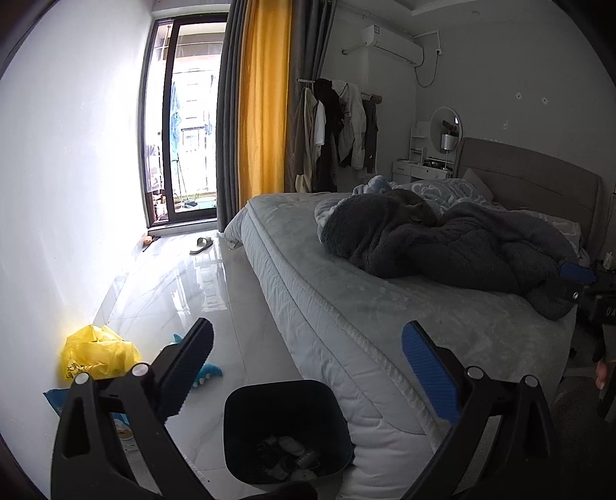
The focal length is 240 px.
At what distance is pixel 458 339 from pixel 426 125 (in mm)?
2772

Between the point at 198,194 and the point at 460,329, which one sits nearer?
the point at 460,329

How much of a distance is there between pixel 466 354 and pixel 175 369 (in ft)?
1.274

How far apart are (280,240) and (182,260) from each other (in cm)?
109.9

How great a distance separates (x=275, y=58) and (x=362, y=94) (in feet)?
3.092

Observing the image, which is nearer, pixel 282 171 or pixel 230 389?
pixel 230 389

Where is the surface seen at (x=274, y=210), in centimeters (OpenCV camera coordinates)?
(-14.0, -18.9, 100.5)

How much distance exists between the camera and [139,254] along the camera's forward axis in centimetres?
157.9

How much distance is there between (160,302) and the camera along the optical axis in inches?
42.45

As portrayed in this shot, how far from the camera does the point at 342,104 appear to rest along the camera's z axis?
1.806 meters

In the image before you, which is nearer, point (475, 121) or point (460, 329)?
point (460, 329)

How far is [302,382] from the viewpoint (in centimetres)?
43.6

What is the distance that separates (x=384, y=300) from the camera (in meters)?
0.435

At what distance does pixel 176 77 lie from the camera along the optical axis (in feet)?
4.911

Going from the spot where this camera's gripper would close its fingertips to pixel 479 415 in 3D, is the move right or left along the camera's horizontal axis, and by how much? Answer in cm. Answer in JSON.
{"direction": "right", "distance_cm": 5.2}

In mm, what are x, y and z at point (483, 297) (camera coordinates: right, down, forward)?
(428, 104, 450)

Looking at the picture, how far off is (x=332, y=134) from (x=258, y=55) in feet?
3.199

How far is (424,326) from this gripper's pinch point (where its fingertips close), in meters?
0.320

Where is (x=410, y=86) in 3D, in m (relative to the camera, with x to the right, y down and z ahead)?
(1.267, -2.062, 2.158)

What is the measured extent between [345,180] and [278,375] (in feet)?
6.792

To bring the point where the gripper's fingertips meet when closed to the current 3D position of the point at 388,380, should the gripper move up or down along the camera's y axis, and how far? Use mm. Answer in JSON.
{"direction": "down", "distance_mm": 144}

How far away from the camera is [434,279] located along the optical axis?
0.519 meters

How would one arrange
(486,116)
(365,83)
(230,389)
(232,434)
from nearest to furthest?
(232,434) < (230,389) < (486,116) < (365,83)

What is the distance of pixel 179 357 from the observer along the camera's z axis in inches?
2.97

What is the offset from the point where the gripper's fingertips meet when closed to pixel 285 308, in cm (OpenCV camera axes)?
(-5.7, 10.5, 47.7)

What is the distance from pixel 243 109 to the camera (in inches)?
64.10

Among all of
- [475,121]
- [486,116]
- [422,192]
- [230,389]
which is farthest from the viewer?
[475,121]
